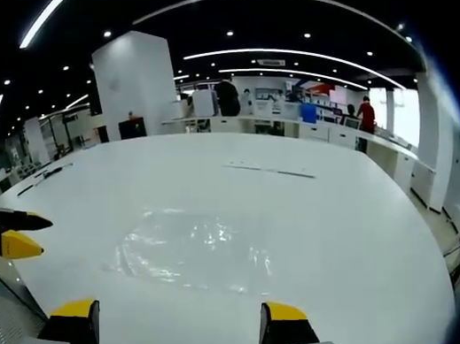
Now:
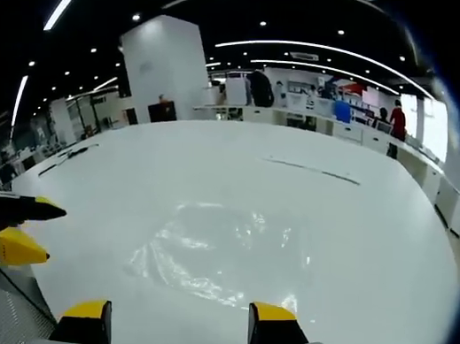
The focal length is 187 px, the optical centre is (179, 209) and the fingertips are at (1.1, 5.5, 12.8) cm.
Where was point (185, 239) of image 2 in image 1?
[151, 239]
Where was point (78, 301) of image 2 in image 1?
[66, 301]
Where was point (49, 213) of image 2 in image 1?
[38, 224]
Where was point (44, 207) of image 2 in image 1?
[35, 219]
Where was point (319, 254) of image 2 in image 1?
[282, 247]
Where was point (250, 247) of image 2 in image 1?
[211, 243]
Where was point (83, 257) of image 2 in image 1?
[66, 260]
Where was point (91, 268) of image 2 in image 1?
[74, 268]
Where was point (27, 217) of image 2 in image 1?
[20, 227]
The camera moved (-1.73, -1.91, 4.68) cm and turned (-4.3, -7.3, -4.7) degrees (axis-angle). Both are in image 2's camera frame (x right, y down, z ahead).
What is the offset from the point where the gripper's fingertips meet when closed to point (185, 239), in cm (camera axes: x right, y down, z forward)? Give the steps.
In image 1: (151, 239)
Lens distortion: small
With the camera's turn undone = (151, 239) rotated by (4.3, 7.3, 4.7) degrees = (173, 223)
Disparity in y = 223 - 239 = -16 px
Pixels from centre = 223 - 209 = 14 px
Depth = (focal length * move down - pixels from centre * move ahead) / disparity = (187 * (-1.91) - 14 * 4.68) / (-16) = (-357.17 - 65.52) / (-16) = -422.69 / (-16) = 26.4 cm
Right of the camera = (x - centre x) * depth / focal length = (185 - 179) * 26.4 / 187 = 0.8 cm
Down from the camera = (y - centre y) * depth / focal length = (239 - 209) * 26.4 / 187 = 4.2 cm
Offset = (right, down, depth) - fingertips = (0.8, 4.2, 26.4) - (1.1, 5.5, 12.8) = (-0.3, -1.3, 13.6) cm
If I closed now, would that point be between the fingertips? no
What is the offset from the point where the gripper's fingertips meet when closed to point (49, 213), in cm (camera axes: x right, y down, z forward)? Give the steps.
In image 1: (38, 224)
Lens distortion: too large to triangulate
Depth: about 20.1 cm
Right of the camera: about -16.9 cm
Down from the camera: about 0.5 cm
Offset = (right, down, depth) - fingertips = (-16.9, 0.5, 20.1) - (1.1, 5.5, 12.8) = (-18.0, -5.0, 7.3) cm
If I closed now, would that point be between the fingertips? no
